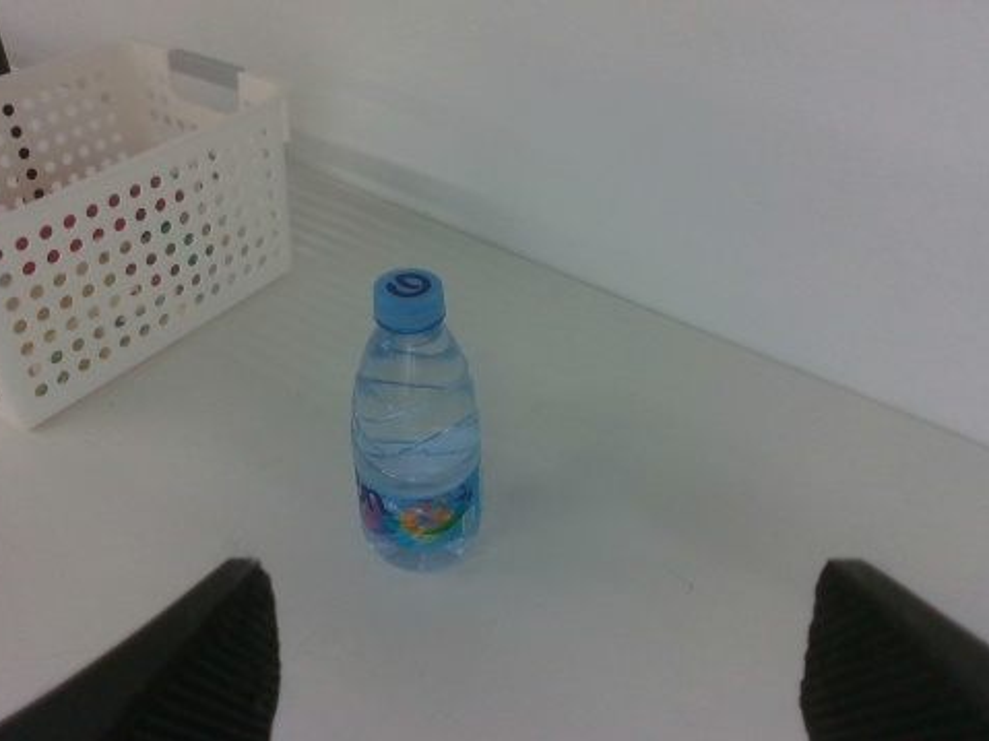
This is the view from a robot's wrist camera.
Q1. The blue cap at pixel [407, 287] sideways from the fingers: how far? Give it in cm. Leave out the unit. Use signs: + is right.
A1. -4.7

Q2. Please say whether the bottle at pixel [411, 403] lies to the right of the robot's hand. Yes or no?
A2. No

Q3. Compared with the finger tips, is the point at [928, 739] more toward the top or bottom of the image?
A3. Bottom

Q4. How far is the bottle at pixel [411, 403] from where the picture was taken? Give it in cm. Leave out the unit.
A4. 41.8

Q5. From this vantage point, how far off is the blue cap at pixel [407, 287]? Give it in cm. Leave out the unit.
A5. 41.2

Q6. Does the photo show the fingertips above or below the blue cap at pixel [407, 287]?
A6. Below

